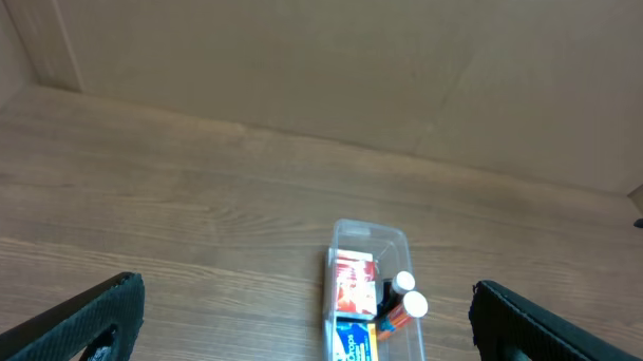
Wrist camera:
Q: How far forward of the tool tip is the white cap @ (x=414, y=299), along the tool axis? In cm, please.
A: Approximately 28.3 centimetres.
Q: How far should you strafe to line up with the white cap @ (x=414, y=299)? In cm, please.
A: It comes to 15.1 centimetres right.
